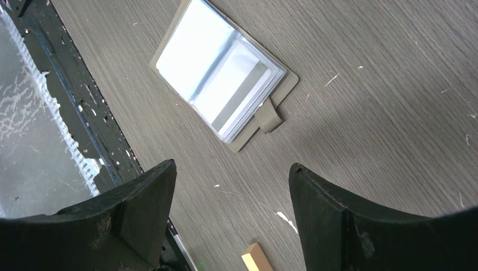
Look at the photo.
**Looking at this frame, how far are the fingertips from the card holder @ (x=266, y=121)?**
103 millimeters

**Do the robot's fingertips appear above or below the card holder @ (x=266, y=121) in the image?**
below

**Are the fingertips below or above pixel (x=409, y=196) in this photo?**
above

